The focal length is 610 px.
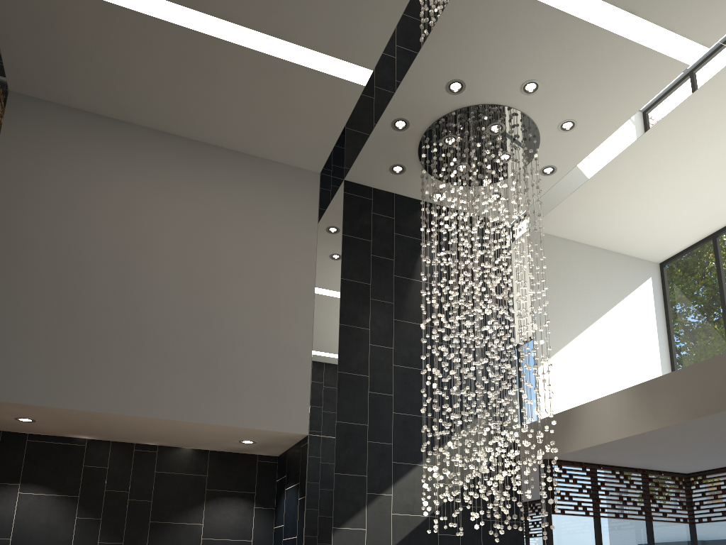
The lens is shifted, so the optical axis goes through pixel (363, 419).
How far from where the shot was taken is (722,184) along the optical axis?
23.6 ft

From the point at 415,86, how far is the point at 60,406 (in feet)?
14.7

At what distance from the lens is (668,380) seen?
5.76 metres

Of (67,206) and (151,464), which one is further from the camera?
(151,464)

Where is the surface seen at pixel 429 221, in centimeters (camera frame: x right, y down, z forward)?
(83, -246, 759)

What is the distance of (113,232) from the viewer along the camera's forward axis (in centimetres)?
608

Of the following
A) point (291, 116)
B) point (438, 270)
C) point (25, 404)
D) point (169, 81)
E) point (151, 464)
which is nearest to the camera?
point (25, 404)

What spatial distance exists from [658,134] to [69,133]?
6.06 meters

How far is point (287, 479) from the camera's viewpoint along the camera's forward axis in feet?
22.8

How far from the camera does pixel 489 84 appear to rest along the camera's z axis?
19.1 ft

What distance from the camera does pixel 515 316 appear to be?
7750 mm

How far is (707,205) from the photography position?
7592 mm

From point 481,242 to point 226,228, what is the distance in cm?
325

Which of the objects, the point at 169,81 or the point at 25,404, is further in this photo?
the point at 169,81

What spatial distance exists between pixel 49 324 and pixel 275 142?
306cm

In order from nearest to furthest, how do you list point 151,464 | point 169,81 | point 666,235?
point 169,81, point 151,464, point 666,235

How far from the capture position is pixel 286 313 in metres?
6.58

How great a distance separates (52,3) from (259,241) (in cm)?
263

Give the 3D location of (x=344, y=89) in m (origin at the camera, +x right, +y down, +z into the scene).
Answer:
(-0.18, -3.19, 5.91)

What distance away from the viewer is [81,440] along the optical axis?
22.1 ft

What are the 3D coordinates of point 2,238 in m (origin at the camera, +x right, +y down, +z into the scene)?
(-3.35, -1.68, 5.68)

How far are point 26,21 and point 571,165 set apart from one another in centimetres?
554

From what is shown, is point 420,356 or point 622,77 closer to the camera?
point 622,77
